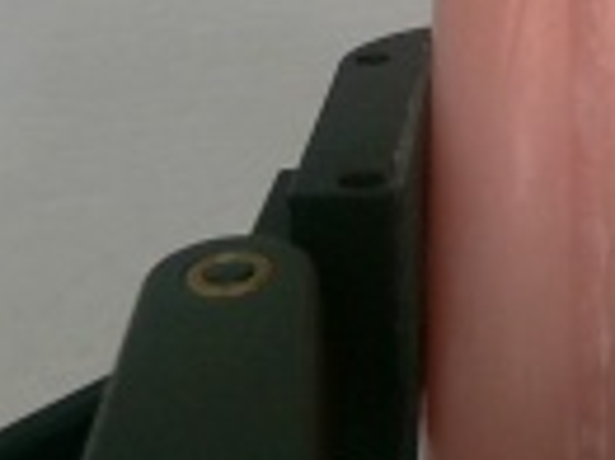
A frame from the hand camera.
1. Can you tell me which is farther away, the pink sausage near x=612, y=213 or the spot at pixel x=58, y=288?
That's the spot at pixel x=58, y=288.
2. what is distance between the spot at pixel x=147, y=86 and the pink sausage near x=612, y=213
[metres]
Close to 0.101 metres.
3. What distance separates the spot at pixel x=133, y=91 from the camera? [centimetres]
Roughly 16.6 centimetres from the viewpoint.
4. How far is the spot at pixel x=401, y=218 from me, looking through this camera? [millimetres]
Depth: 82 millimetres.
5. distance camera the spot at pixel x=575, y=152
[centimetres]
Roughly 8.2 centimetres.
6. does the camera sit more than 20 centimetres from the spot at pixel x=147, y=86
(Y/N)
N
